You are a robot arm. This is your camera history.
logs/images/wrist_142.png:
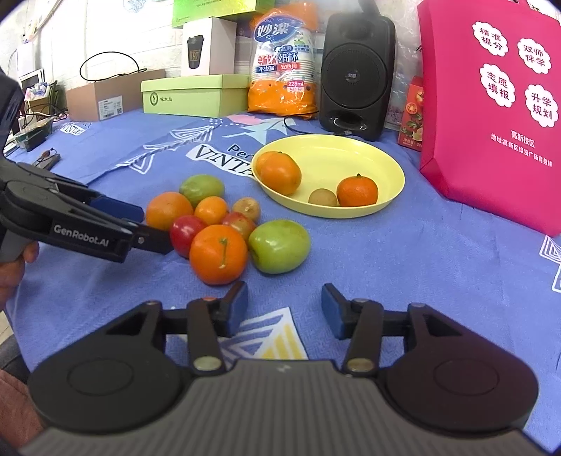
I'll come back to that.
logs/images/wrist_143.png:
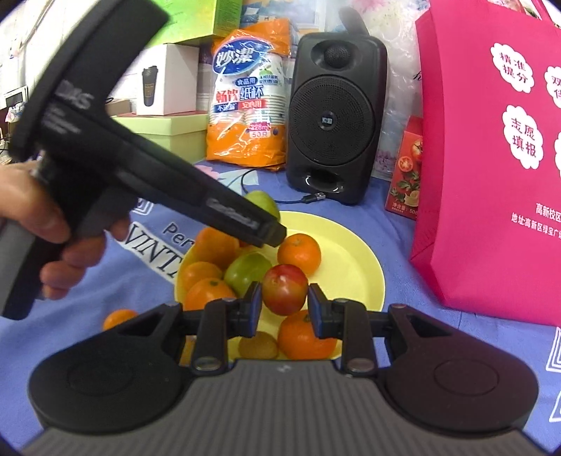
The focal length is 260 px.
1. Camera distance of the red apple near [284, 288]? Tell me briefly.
Depth: 129 mm.
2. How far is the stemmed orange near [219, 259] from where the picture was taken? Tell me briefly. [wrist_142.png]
Close to 157 mm.
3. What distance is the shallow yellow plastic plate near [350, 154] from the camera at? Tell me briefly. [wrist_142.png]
Its depth is about 358 mm.
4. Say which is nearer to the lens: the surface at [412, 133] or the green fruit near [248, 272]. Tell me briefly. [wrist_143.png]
That's the green fruit near [248, 272].
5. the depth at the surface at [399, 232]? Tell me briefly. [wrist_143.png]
The camera is 296 mm from the surface at [399, 232].
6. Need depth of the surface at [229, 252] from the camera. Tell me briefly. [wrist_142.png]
Roughly 162 mm.
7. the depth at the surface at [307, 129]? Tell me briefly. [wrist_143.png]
Close to 328 mm.
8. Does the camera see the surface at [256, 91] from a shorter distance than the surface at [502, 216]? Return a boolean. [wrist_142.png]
False
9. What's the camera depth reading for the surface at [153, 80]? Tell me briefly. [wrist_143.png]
It's about 411 mm away.
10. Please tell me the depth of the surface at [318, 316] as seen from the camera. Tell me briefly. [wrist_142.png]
The surface at [318, 316] sits about 154 mm away.
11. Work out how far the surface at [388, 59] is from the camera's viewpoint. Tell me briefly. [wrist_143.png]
Somewhere near 334 mm.
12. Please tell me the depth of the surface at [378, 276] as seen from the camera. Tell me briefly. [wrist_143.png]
I'd estimate 219 mm.
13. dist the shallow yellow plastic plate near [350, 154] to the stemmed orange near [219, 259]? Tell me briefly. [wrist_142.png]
It comes to 273 mm.
